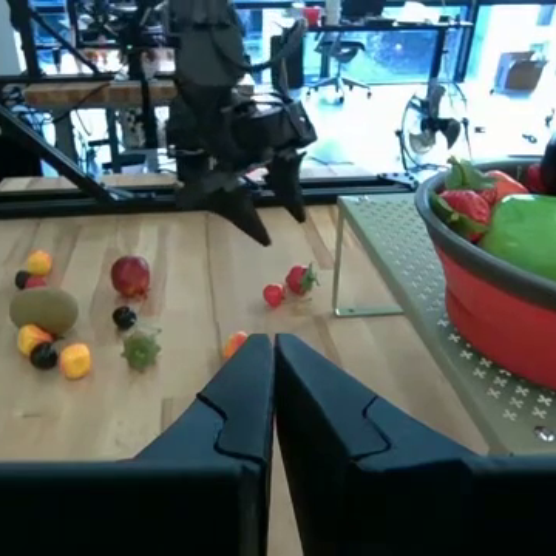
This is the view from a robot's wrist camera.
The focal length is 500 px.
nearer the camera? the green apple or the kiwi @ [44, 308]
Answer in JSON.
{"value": "green apple"}
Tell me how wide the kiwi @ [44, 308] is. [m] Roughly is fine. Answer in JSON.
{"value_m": 0.04}
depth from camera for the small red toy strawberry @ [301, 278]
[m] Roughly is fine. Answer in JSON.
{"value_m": 0.59}
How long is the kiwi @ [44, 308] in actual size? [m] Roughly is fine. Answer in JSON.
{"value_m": 0.07}
